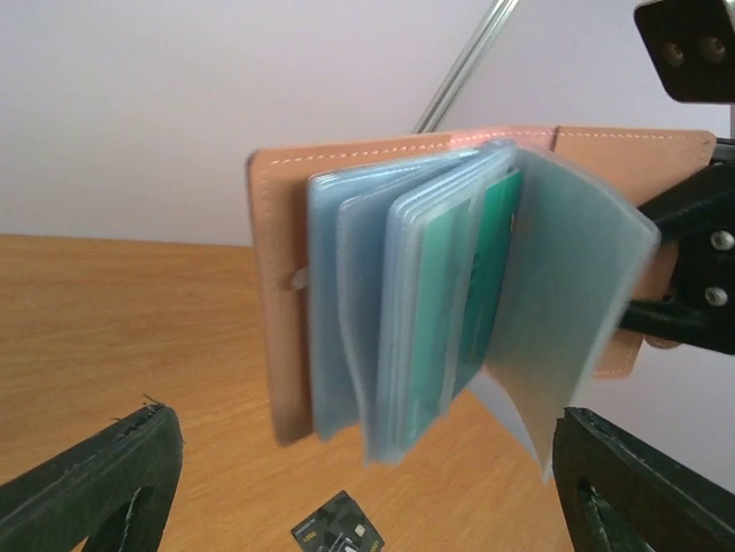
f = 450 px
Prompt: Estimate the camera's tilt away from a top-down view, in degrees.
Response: about 67 degrees

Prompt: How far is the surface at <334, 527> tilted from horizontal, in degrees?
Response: about 1 degree

